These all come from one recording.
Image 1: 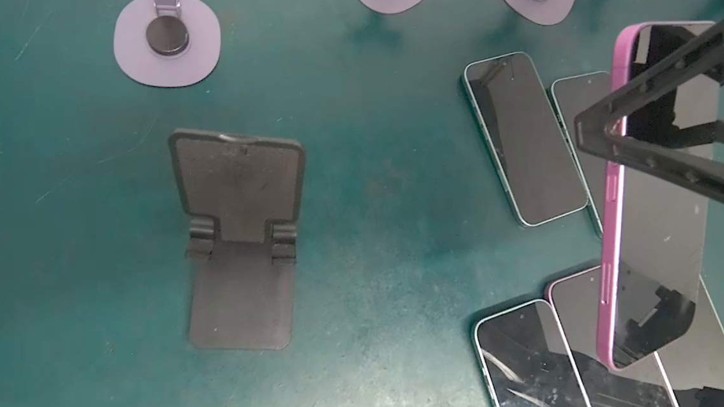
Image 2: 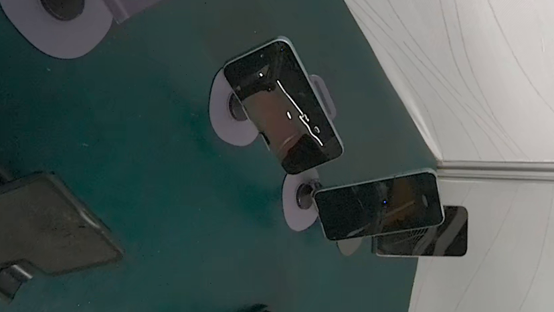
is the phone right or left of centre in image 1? right
